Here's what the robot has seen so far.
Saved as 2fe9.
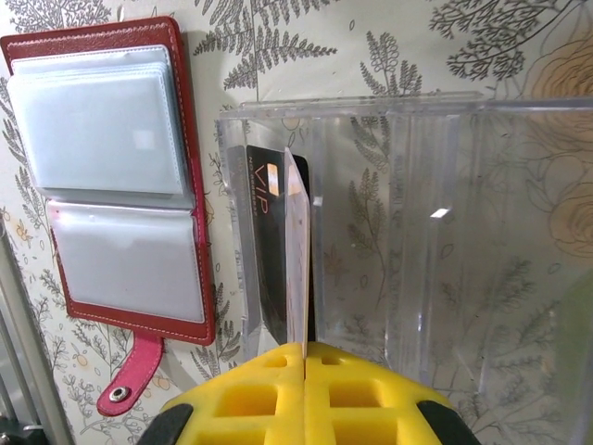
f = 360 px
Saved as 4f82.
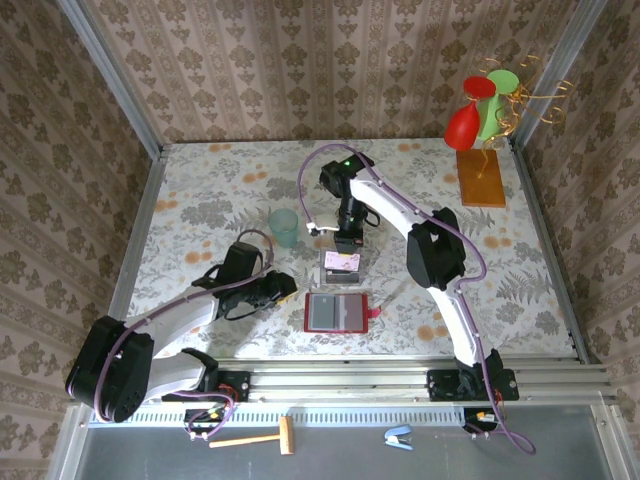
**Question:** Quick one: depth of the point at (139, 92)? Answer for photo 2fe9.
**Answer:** 6.1 inches.

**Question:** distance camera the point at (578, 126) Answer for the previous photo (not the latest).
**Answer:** 4.6 inches.

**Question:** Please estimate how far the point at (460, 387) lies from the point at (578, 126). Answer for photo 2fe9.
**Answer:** 4.6 inches.

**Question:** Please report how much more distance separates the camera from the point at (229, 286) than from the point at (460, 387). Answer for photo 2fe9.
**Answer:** 1.0 inches.

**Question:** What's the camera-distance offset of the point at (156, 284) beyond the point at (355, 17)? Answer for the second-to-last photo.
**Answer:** 2.5 inches.

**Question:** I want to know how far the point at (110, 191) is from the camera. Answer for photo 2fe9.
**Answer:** 7.0 inches.

